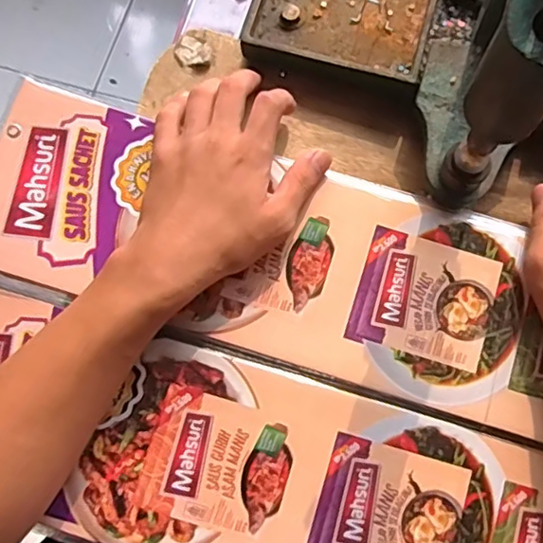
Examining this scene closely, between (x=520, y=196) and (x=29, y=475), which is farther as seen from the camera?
(x=520, y=196)

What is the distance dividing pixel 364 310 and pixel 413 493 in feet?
0.393

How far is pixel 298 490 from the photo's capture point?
1.288 ft

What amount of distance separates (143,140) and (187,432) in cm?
19.9

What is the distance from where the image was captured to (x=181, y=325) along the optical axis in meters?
0.407

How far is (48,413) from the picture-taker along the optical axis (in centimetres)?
35.6

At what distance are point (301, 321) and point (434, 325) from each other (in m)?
0.088

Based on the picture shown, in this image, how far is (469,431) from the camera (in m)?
0.389

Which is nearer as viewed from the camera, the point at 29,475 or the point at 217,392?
the point at 29,475

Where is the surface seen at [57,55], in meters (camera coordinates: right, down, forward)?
(-0.470, -0.489, 1.383)

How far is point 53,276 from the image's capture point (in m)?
0.420

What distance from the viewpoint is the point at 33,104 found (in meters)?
0.429

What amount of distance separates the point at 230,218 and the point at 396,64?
178 millimetres

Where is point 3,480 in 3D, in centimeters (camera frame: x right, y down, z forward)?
(-14.1, 11.1, 35.1)

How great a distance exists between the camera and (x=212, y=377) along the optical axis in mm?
405

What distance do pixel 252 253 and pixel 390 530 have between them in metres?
0.195

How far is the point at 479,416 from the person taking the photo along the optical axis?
0.386 meters

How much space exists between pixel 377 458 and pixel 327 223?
0.157 meters

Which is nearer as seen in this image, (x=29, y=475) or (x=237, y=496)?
(x=29, y=475)

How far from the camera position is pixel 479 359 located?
39.0 centimetres

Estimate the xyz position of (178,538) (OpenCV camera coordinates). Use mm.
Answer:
(-54, 164, 395)
